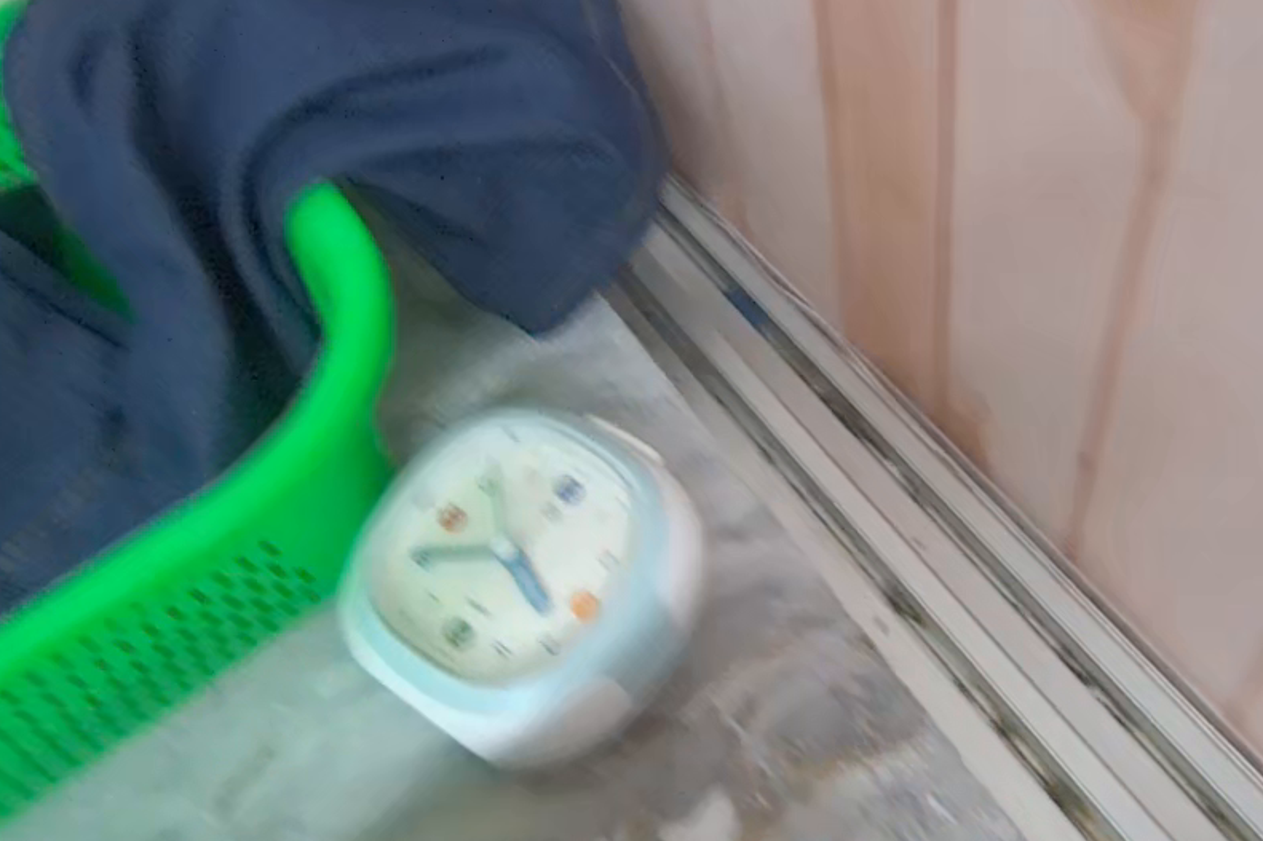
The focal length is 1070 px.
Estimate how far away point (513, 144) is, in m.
0.338
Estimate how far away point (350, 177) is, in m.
0.321
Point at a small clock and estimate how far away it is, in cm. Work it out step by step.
Pixel: (526, 567)
Opposite edges: (427, 716), (635, 439)
Apparent size = sqrt((635 - 427)**2 + (716 - 439)**2) = 346 px
Real size ~ 9.4 cm
Depth = focal length * real size / apparent size = 1070 * 9.4 / 346 = 29.1 cm
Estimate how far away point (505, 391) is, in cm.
38.8
